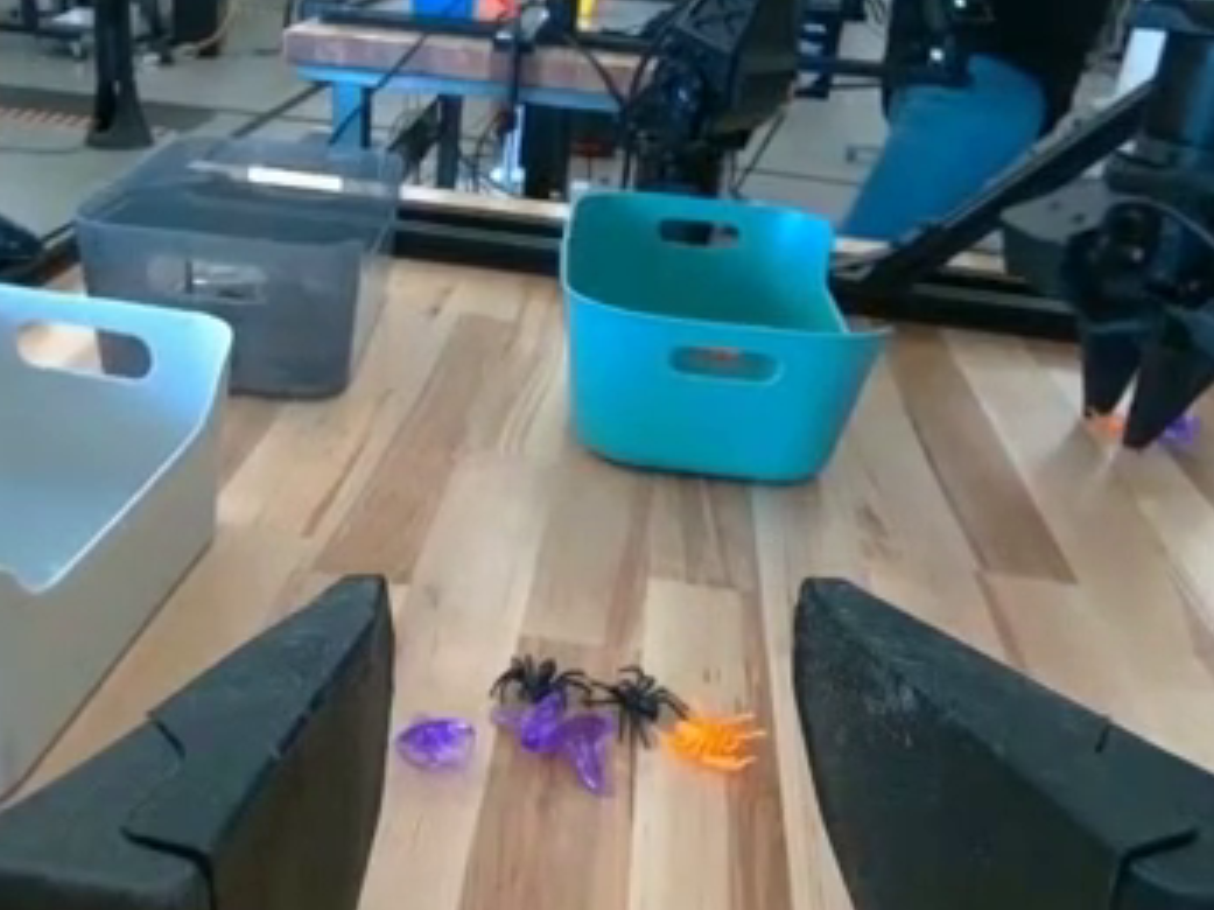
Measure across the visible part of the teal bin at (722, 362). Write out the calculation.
Physical span ≈ 12.7 cm
Opposite edges: (573, 322), (875, 356)
Span in pixels = √((875 − 573)² + (356 − 322)²) = 304 px
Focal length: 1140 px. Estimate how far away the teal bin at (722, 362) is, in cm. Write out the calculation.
Distance = focal length × physical span / span in pixels = 1140 × 12.7 / 304 = 47.6 cm
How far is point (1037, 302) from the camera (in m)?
0.738
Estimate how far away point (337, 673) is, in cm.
8.2
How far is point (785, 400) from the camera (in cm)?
48.3
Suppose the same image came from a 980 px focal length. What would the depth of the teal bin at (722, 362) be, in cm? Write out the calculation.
Distance = focal length × physical span / span in pixels = 980 × 12.7 / 304 = 40.9 cm
